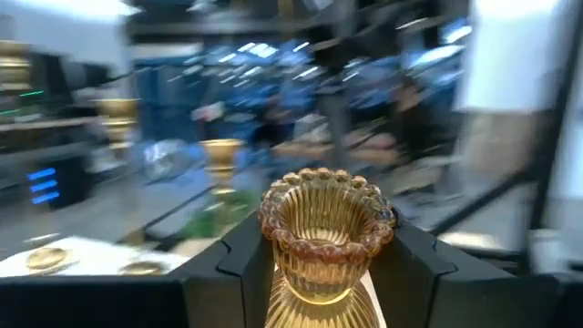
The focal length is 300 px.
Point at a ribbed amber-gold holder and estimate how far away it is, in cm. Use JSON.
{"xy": [326, 218], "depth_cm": 10.6}
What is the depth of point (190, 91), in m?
3.683
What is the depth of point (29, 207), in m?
2.960
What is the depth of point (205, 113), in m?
3.717
